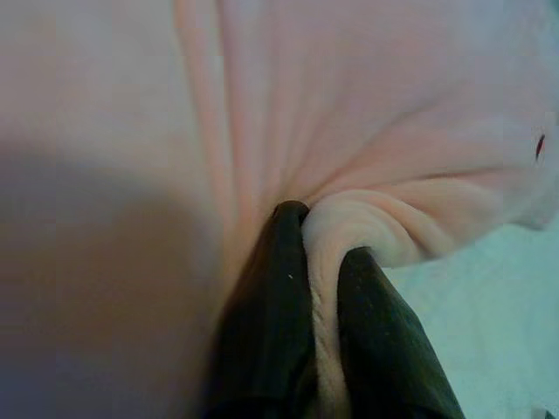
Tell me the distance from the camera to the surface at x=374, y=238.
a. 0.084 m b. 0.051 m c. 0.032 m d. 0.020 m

a

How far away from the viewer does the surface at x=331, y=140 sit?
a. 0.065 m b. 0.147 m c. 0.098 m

c

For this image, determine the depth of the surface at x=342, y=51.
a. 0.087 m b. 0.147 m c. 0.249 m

a

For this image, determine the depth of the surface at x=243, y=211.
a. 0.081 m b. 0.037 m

a

